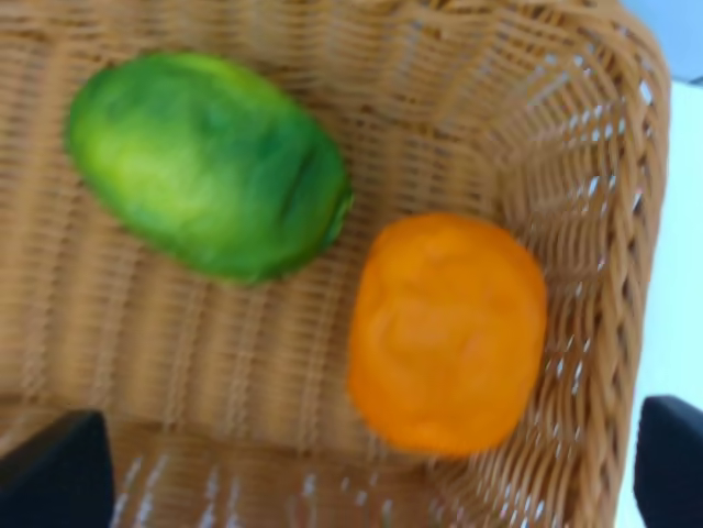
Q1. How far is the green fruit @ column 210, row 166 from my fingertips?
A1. Roughly 10.2 centimetres.

